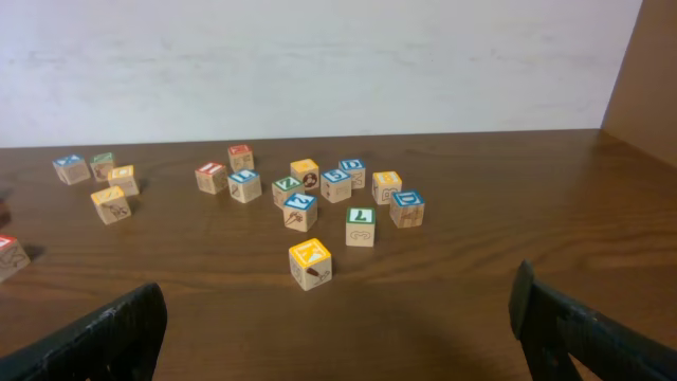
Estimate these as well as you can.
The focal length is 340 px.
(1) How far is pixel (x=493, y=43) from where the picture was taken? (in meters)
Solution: 0.564 m.
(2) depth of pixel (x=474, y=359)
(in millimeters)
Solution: 256 mm.
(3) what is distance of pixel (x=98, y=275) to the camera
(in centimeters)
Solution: 33.9 cm.
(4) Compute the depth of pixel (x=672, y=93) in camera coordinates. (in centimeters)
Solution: 51.8 cm.
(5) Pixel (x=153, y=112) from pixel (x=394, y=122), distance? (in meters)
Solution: 0.414 m.
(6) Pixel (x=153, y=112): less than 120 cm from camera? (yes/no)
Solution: Yes.
